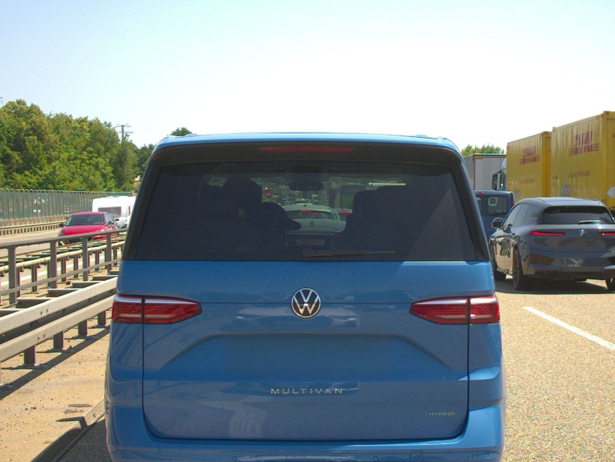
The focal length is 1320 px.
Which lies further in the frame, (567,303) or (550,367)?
(567,303)

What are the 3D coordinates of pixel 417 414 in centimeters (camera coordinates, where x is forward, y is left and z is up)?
(564, -47, -78)

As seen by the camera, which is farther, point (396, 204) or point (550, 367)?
point (550, 367)

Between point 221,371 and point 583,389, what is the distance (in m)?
6.11

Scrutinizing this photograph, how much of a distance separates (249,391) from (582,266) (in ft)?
58.5

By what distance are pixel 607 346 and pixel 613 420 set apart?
5.17 metres

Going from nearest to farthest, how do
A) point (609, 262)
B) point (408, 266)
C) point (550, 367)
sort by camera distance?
point (408, 266) → point (550, 367) → point (609, 262)

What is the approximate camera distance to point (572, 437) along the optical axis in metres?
8.94

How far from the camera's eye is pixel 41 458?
7.59m

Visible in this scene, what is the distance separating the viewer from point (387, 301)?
5.65 metres

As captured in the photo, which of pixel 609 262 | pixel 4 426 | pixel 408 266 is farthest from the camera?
pixel 609 262

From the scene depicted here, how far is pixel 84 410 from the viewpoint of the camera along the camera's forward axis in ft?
30.4

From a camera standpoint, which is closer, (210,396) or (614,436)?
(210,396)

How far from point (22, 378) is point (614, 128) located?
88.6 ft

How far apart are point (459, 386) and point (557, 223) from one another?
58.0 ft

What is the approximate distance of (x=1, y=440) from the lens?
8.19m

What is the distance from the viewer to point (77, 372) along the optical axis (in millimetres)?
11428

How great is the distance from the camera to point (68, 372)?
1141 centimetres

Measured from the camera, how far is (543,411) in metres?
9.92

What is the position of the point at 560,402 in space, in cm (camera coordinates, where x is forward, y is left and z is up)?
(1032, -198, -134)

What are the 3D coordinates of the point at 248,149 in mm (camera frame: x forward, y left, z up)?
(5641, 251, 344)

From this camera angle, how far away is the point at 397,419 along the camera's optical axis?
565 centimetres

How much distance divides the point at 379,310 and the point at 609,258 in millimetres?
17827
